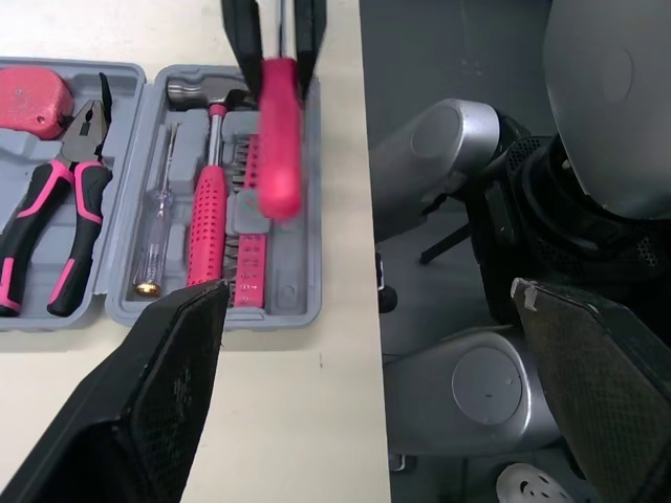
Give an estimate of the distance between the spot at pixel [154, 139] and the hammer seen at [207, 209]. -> ~0.069 m
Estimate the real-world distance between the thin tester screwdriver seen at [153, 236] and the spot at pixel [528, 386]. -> ~0.262 m
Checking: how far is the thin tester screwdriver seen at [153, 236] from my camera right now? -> ~0.250 m
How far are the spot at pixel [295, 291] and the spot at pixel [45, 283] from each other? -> ~0.144 m
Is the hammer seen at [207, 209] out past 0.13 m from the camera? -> Yes
